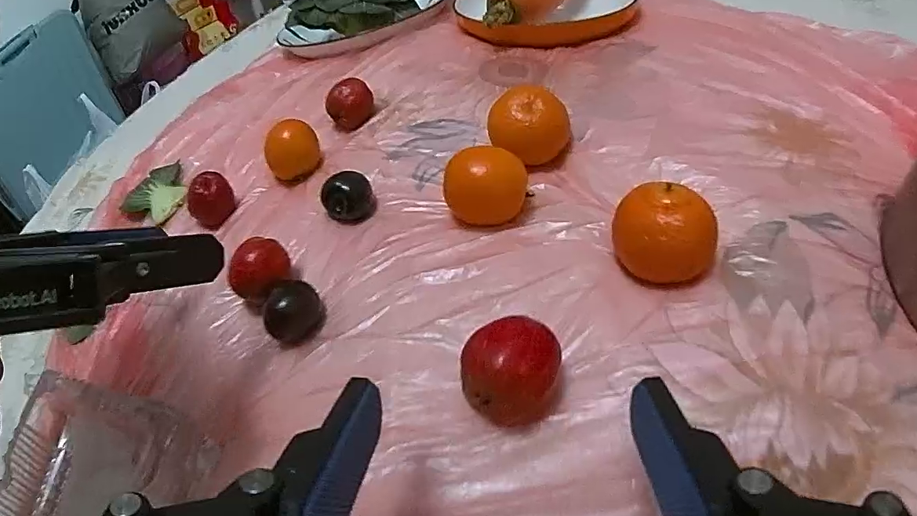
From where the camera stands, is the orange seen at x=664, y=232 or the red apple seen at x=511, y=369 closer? The red apple.
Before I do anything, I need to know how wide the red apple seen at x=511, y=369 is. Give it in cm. 3.3 cm.
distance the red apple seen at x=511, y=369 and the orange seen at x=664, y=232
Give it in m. 0.082 m.
